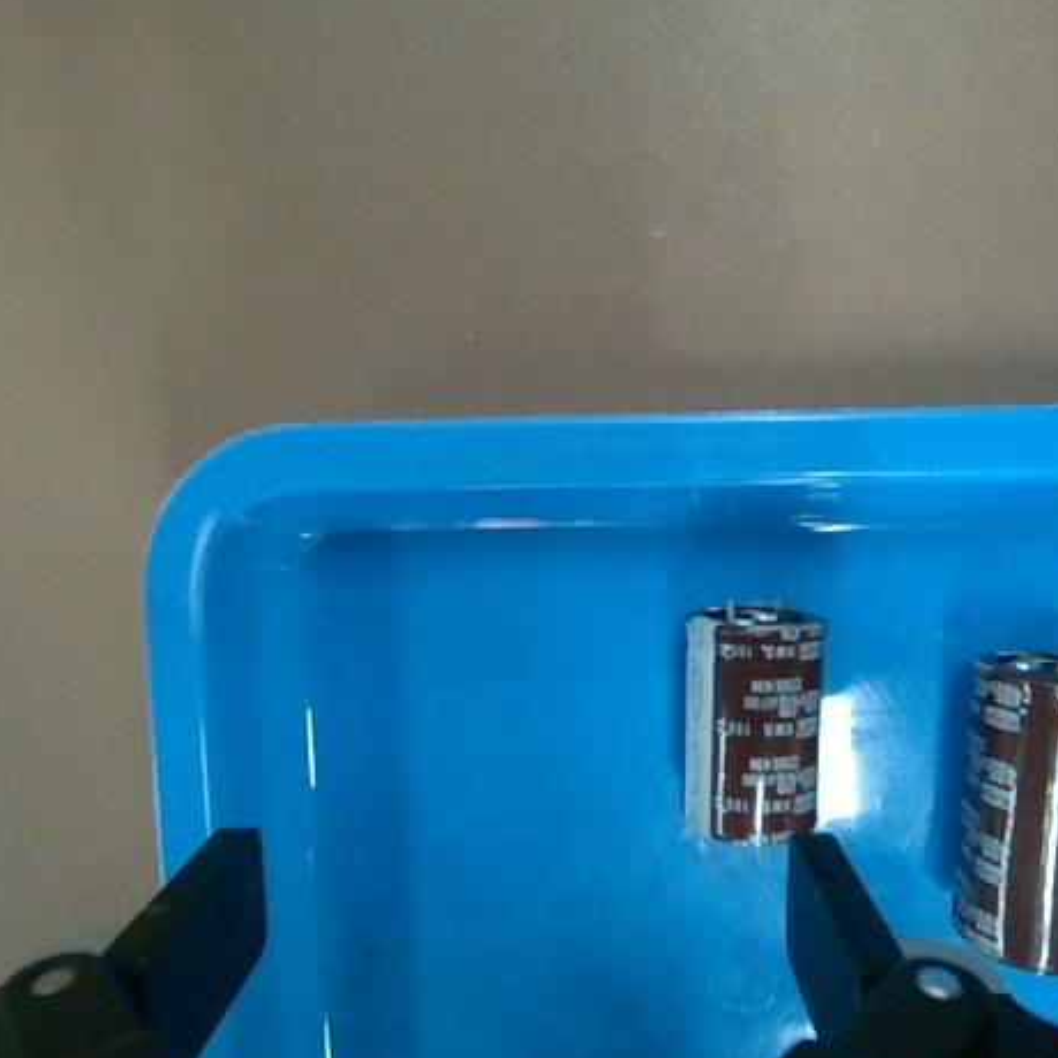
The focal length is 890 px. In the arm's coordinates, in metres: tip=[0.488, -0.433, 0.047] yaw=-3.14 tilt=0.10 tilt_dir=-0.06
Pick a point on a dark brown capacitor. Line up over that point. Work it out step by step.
Dark brown capacitor: at (1031, 884)
Where the gripper would land: (562, 781)
Offset right in the image ≈ 0.099 m
Offset up in the image ≈ -0.010 m
Image right, in the arm's axes = (cos(yaw), sin(yaw)) = (cos(-3.14), sin(-3.14)) = (-1.000, -0.002)
Image up, in the arm's axes = (-sin(yaw), cos(yaw)) = (0.002, -1.000)
Move = offset right × image right + offset up × image up = 0.099 × (-1.000, -0.002) + (-0.010) × (0.002, -1.000) = (-0.099, 0.010) m
New position = tip + move = (0.488, -0.433) + (-0.099, 0.010) = (0.389, -0.423) m
Distance to move = √((-0.099)² + 0.010²) = 0.100 m
Lined up already (within 0.02 m)? 0.100 ≥ 0.02, so no
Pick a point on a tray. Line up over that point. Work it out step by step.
Tray: at (415, 624)
Where the gripper would land: (562, 781)
Offset right in the image ≈ -0.036 m
Offset up in the image ≈ 0.039 m
Image right, in the arm's axes = (cos(yaw), sin(yaw)) = (cos(-3.14), sin(-3.14)) = (-1.000, -0.002)
Image up, in the arm's axes = (-sin(yaw), cos(yaw)) = (0.002, -1.000)
Move = offset right × image right + offset up × image up = -0.036 × (-1.000, -0.002) + 0.039 × (0.002, -1.000) = (0.036, -0.039) m
New position = tip + move = (0.488, -0.433) + (0.036, -0.039) = (0.524, -0.472) m
Distance to move = √(0.036² + (-0.039)²) = 0.053 m
Lined up already (within 0.02 m)? 0.053 ≥ 0.02, so no
